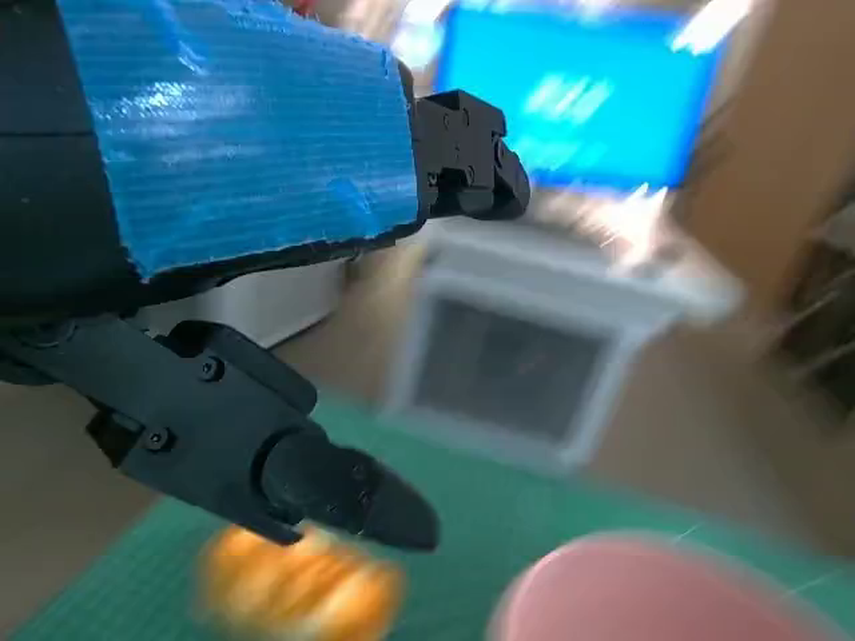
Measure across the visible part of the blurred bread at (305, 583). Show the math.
True size ≈ 12.6 cm
Edges: (198, 583), (404, 583)
Apparent size = 404 − 198 = 206 px
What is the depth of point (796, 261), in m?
2.941
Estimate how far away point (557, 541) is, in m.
0.405
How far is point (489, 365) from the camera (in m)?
1.324
